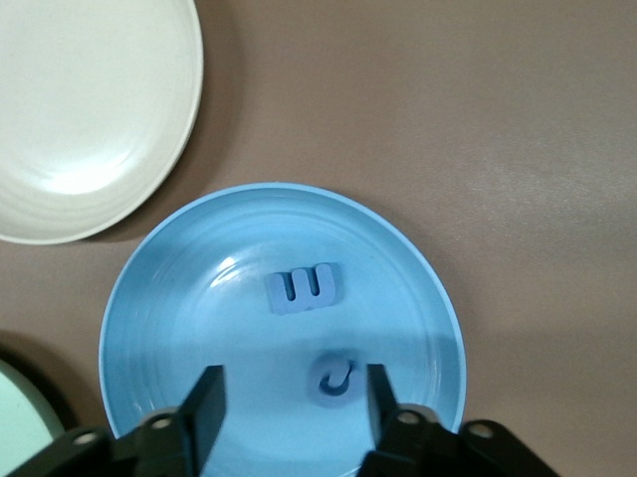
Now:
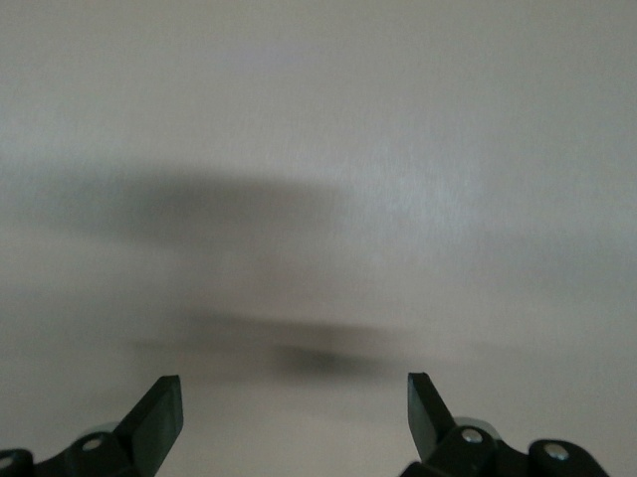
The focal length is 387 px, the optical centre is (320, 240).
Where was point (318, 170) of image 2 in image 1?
out of view
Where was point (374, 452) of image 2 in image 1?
out of view
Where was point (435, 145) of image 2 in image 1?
out of view
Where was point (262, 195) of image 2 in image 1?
out of view
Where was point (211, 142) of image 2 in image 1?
out of view
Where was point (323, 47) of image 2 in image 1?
out of view
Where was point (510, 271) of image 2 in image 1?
out of view
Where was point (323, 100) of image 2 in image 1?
out of view
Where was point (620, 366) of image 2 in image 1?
out of view
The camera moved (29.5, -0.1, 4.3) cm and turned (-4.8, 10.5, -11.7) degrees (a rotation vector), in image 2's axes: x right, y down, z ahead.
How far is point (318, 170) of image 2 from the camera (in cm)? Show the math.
Match in image 1: out of view, so can't triangulate
Depth by eye: about 18.7 cm
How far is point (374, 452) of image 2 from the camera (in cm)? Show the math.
Match in image 1: out of view, so can't triangulate
Depth by eye: about 20.5 cm
